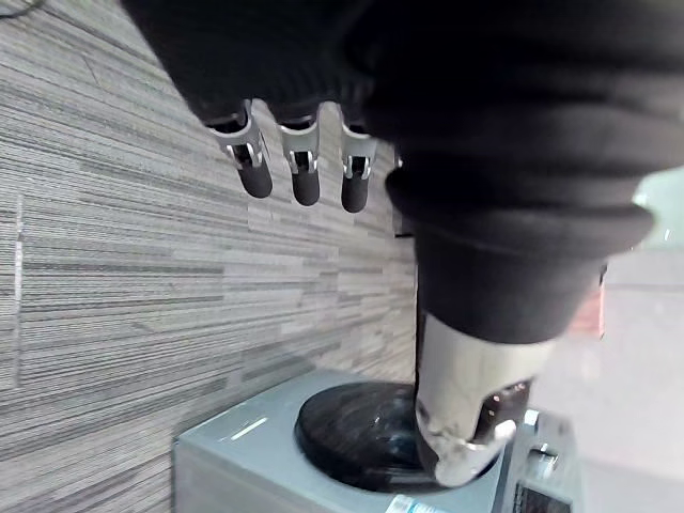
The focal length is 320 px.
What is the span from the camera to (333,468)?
1.953ft

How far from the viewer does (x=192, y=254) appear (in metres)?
0.77

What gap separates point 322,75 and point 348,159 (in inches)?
3.59

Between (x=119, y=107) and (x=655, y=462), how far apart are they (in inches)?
92.25

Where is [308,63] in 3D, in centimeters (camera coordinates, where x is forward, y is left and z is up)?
(6.2, 0.8, 3.9)

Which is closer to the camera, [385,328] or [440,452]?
[440,452]

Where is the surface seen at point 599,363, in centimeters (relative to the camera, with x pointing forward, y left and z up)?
(161.3, -125.7, -47.7)

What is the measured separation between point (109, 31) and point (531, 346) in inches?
34.11

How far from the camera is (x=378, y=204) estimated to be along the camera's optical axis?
165.7 centimetres

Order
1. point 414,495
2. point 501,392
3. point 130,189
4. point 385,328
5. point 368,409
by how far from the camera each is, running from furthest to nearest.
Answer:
point 385,328, point 368,409, point 130,189, point 414,495, point 501,392

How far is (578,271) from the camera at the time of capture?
0.216 feet

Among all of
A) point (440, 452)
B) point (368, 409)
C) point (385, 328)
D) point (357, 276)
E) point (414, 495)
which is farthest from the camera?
point (385, 328)

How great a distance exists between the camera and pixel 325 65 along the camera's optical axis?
61 millimetres

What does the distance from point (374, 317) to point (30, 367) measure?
4.232 ft

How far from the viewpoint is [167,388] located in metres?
0.72

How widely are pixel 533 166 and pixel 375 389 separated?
94.9cm

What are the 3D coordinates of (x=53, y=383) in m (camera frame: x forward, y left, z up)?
(0.548, 0.497, -0.194)

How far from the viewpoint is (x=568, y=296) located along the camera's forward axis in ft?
0.23

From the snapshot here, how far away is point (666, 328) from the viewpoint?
1481 mm

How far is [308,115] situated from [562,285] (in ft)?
0.31

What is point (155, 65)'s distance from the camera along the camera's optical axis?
688 mm

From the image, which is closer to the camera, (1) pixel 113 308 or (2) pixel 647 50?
(2) pixel 647 50
